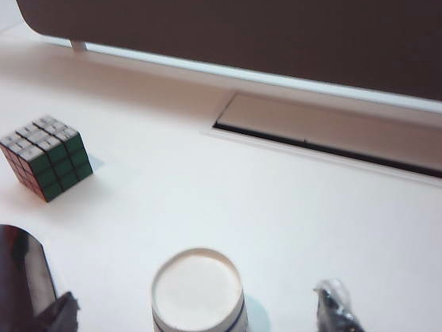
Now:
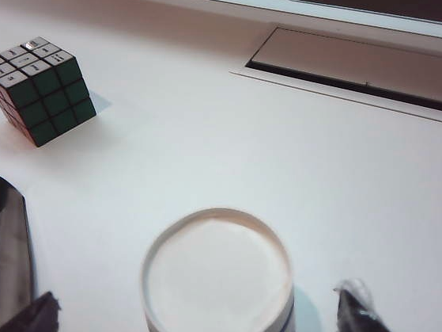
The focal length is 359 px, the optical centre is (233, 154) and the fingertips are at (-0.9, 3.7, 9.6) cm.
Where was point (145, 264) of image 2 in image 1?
[153, 284]
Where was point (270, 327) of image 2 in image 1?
[229, 317]
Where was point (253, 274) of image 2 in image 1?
[218, 287]
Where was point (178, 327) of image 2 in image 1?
[176, 319]
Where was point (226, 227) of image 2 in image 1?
[201, 260]
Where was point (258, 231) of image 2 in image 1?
[221, 261]
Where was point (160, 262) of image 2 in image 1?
[162, 283]
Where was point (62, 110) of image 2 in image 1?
[67, 172]
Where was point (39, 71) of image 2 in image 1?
[51, 146]
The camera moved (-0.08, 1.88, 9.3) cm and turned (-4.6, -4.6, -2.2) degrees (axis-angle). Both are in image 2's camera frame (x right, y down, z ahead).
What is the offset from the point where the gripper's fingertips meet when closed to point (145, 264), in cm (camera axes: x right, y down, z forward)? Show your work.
Same point in image 1: (153, 284)
Lens distortion: small
Without the rotation = (153, 284) rotated by (4.6, 4.6, 2.2) degrees = (180, 248)
Disparity in x = 180 - 145 = 35 px
Pixels from centre = 180 - 233 = -53 px
Depth = (focal length · move right - pixels from centre · move ahead) / disparity = (359 · (-0.08) - (-53) · 9.3) / 35 = (-28.72 - (-492.9)) / 35 = 464.18 / 35 = 13.3 cm
Right of the camera = (x - centre x) · depth / focal length = (145 - 233) · 13.3 / 359 = -3.3 cm
Down from the camera = (y - centre y) · depth / focal length = (264 - 154) · 13.3 / 359 = 4.1 cm
From the fingertips = (right, down, depth) - fingertips = (-3.3, 4.1, 13.3) - (-0.9, 3.7, 9.6) = (-2.4, 0.4, 3.7) cm
Between the fingers? no
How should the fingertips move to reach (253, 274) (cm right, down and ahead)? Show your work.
Same point in image 1: (218, 287)
Lens distortion: small, but the point shifts too little to triangulate reliably
Depth by eye ≈ 12.5 cm
Right of the camera = (x - centre x) · depth / focal length = (253 - 233) · 12.5 / 359 = 0.7 cm
Down from the camera = (y - centre y) · depth / focal length = (274 - 154) · 12.5 / 359 = 4.2 cm
From the fingertips = (right, down, depth) - fingertips = (0.7, 4.2, 12.5) - (-0.9, 3.7, 9.6) = (1.6, 0.5, 2.9) cm
Between the fingers? no
